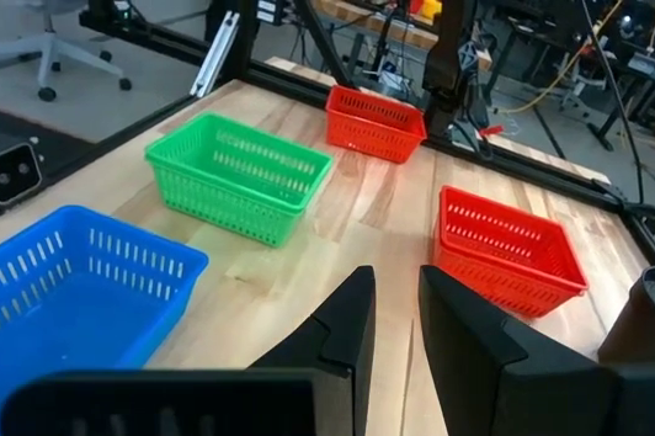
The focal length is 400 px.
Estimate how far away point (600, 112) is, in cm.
450.0
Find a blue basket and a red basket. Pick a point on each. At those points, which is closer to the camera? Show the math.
Blue basket: pixel (88, 281), depth ~ 30.4 cm
Red basket: pixel (531, 253), depth ~ 49.2 cm
Depths: 30.4 < 49.2
Answer: blue basket
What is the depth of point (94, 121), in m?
1.856
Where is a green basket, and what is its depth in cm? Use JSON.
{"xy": [243, 189], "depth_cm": 35.5}
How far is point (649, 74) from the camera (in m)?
3.790
